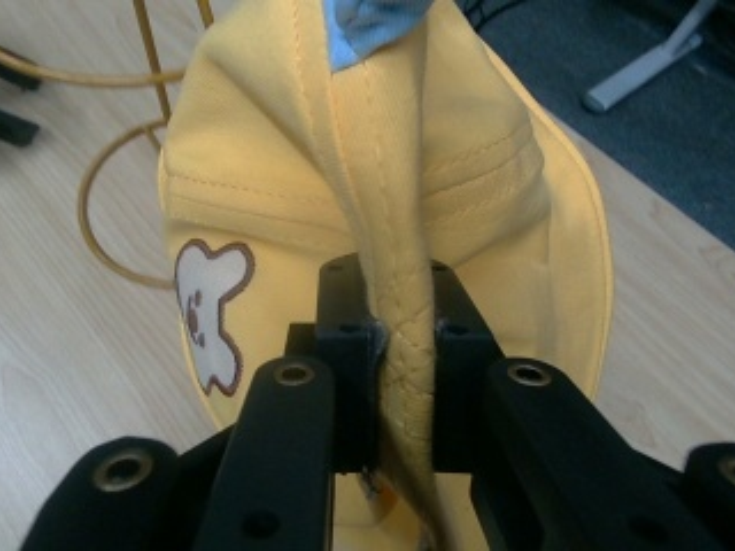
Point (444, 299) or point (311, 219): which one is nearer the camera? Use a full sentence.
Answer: Between point (444, 299) and point (311, 219), the one more in the foreground is point (444, 299).
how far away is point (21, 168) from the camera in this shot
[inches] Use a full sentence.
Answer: Seen from the camera, point (21, 168) lies at a depth of 14.4 inches.
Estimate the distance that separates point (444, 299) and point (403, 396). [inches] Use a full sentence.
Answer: The real-world distance between point (444, 299) and point (403, 396) is approximately 0.8 inches.
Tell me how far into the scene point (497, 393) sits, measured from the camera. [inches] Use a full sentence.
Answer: The estimated depth of point (497, 393) from the camera is 2.8 inches.
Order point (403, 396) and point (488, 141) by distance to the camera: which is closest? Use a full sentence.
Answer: Of point (488, 141) and point (403, 396), the one nearer the lens is point (403, 396).
